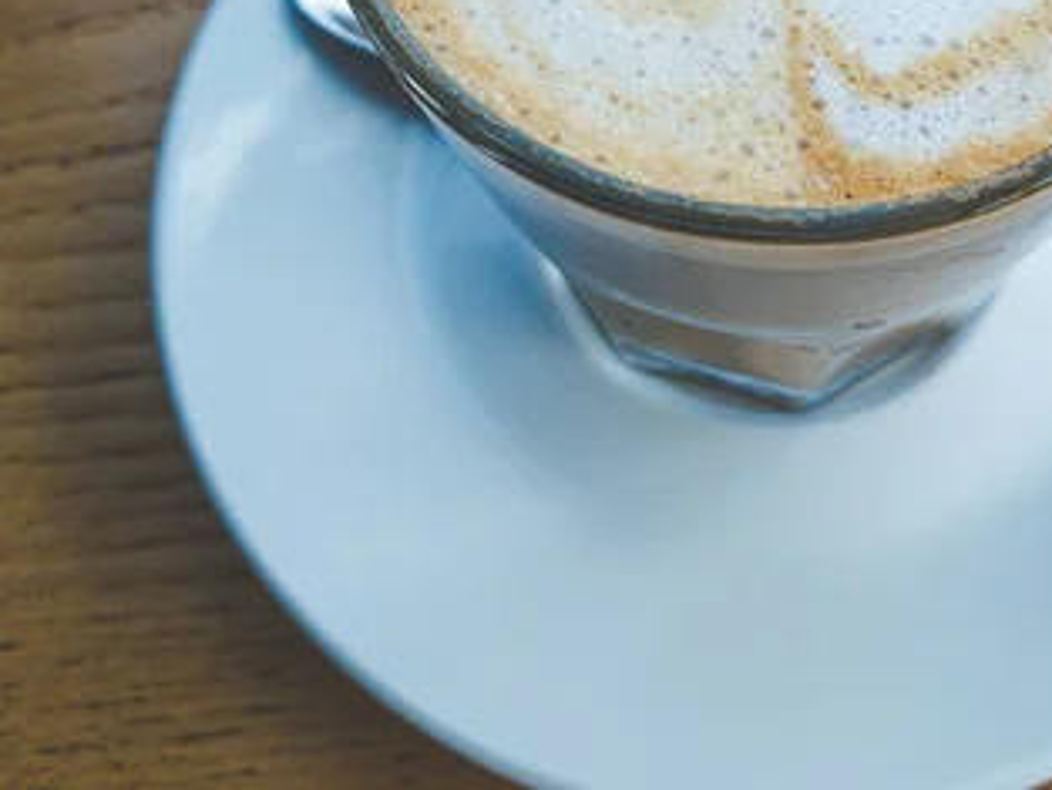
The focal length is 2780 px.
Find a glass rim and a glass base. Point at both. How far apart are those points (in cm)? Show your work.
Glass rim: at (717, 210), depth: about 25.6 cm
Glass base: at (757, 354), depth: about 31.1 cm
Offset in the image plane: about 1.9 cm
Depth offset = 31.1 - 25.6 = 5.5 cm
Distance = sqrt(offset in the image plane^2 + depth offset^2) = sqrt(1.9^2 + 5.5^2) = 5.8 cm
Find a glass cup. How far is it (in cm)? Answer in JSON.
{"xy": [771, 257], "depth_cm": 26.2}
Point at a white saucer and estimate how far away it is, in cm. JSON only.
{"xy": [771, 526], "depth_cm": 30.1}
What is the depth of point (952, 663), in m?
0.287
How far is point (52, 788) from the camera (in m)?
0.294
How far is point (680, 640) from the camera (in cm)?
29.0
